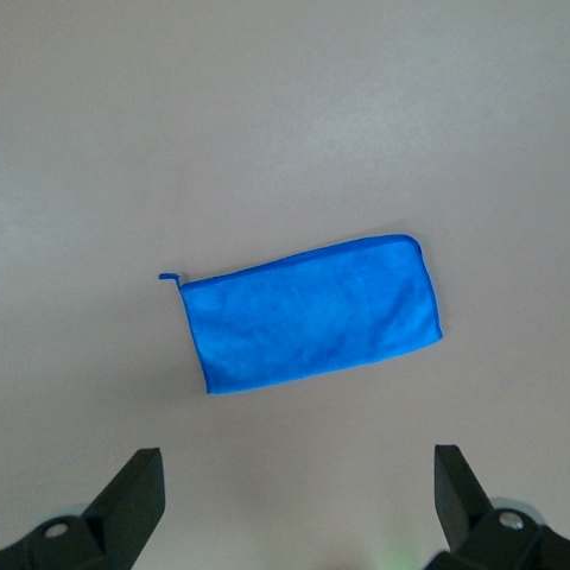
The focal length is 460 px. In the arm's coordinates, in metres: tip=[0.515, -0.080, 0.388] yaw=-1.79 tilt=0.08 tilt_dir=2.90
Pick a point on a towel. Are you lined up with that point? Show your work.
Towel: at (311, 311)
Spot straight below the gripper: (317, 274)
Offset right in the image ~ -0.007 m
Offset up in the image ~ -0.047 m
Image right, in the arm's axes = (cos(yaw), sin(yaw)) = (cos(-1.79), sin(-1.79)) = (-0.217, -0.976)
Image up, in the arm's axes = (-sin(yaw), cos(yaw)) = (0.976, -0.217)
Move = offset right * image right + offset up * image up = -0.007 * (-0.217, -0.976) + (-0.047) * (0.976, -0.217) = (-0.044, 0.017) m
Goal = tip + move = (0.515, -0.080) + (-0.044, 0.017) = (0.471, -0.063) m
Distance to move = sqrt((-0.044)**2 + 0.017**2) = 0.047 m
Lined up (within 0.02 m)? 0.047 >= 0.02, so no
